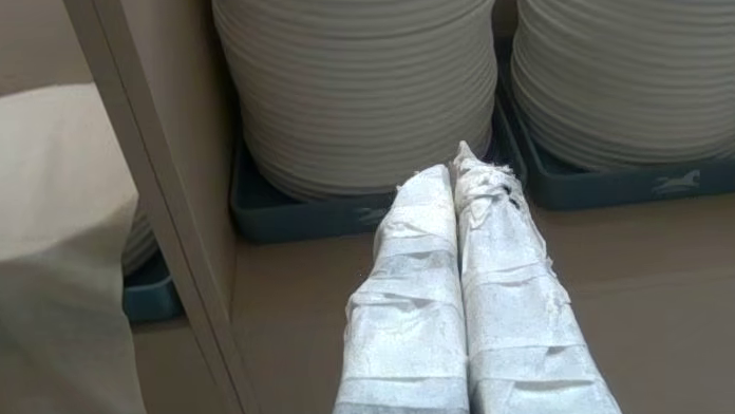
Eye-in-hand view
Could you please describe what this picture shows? Two gripper fingers wrapped in whitish tape point toward tall stacks of round, pale, plate-like items sitting on dark blue trays in a shelf or cabinet, with a pale cloth hanging at the left.
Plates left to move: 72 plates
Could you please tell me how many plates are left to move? There are 72 plates left to move.
Tell me which of the white stacks located at column 362, row 16 and the point at column 540, row 176 sits nearer to the lens. The white stacks located at column 362, row 16.
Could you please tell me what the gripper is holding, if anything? The gripper does not appear to be holding anything.
distance from camera to the point at column 39, row 277? About 52.0 centimeters.
I want to know how far the point at column 0, row 137 is from the camera. About 63.5 centimeters.
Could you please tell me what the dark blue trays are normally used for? Holding or carrying items
What's the depth of the point at column 452, row 81 in this frame? About 55.5 centimeters.
